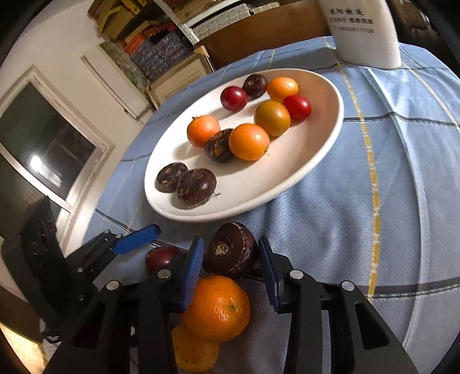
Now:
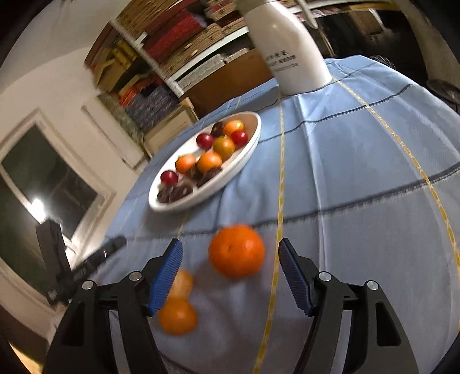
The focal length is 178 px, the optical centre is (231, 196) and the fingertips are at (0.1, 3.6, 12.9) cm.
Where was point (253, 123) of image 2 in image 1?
[316, 87]
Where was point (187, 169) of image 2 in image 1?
[207, 139]
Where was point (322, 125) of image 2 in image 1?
[416, 130]
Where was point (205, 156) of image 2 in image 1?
[243, 129]
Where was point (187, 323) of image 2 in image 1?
out of view
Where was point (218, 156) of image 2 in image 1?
[265, 133]
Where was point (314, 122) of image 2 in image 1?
[404, 120]
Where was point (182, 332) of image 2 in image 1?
out of view
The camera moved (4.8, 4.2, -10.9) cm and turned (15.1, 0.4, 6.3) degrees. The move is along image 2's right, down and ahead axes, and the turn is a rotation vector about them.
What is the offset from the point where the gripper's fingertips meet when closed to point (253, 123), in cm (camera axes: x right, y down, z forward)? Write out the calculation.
In image 1: (316, 87)
Lens distortion: too large to triangulate
Depth by eye ≈ 29.6 cm
Right of the camera ≈ 3.9 cm
Down from the camera ≈ -12.9 cm
Offset = (right, down, depth) − fingertips = (3.9, -12.9, 29.6) − (0.1, 3.6, 12.9) = (3.8, -16.5, 16.7) cm
Is that point where the fingertips would close? no
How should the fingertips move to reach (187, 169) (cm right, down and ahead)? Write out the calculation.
In image 1: (207, 139)
Lens distortion: small
Corrected for the turn = (207, 139) rotated by (-15.1, -0.4, -6.3) degrees = (204, 190)
Shift in y = 190 − 169 = 21 px
Pixels from centre = 190 − 196 = -6 px
Depth = (focal length × move down − pixels from centre × move ahead) / shift = (178 × 4.2 − (-6) × (-10.9)) / 21 = (747.6 − 65.4) / 21 = 682.2 / 21 = 32.5 cm
Right of the camera ≈ -8.2 cm
Down from the camera ≈ -5.1 cm
Offset = (right, down, depth) − fingertips = (-8.2, -5.1, 32.5) − (0.1, 3.6, 12.9) = (-8.3, -8.7, 19.6) cm
Is that point where the fingertips would close? no
